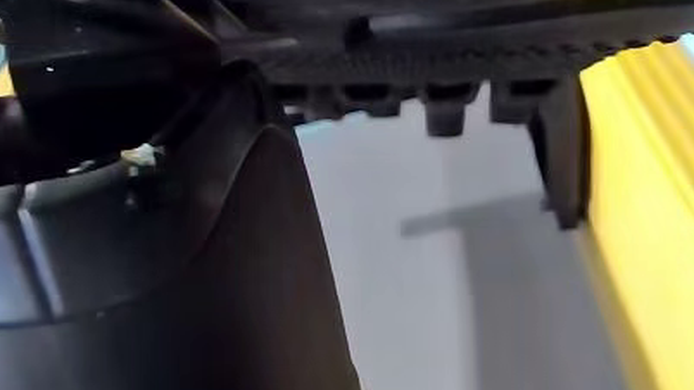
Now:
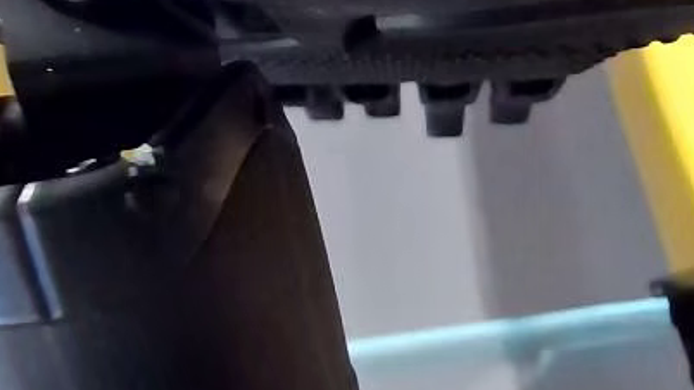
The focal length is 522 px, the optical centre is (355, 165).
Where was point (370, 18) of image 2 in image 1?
on the gripper
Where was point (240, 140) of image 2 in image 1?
on the gripper
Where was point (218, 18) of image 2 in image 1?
on the gripper
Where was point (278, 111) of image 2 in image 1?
on the gripper
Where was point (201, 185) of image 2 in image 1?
on the gripper
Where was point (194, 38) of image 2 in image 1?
on the gripper
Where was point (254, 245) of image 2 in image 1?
on the gripper
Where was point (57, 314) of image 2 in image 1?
on the gripper
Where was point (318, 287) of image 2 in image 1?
on the gripper
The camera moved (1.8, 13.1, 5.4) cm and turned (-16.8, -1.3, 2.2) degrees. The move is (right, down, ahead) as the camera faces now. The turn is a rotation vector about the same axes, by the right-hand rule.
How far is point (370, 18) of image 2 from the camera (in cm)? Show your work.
Same point in image 1: it moves with the camera, so can't triangulate
Depth by eye ≈ 6.7 cm
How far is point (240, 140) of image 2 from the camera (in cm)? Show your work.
Same point in image 1: it moves with the camera, so can't triangulate
Depth by eye ≈ 6.8 cm
